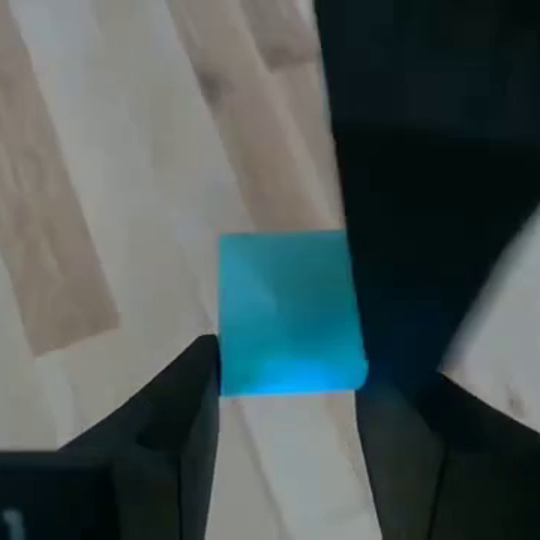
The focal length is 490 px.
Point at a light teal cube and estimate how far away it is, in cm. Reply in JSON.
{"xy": [290, 312], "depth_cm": 9.9}
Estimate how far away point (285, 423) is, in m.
0.255
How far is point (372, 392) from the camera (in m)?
0.087
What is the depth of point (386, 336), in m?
0.075
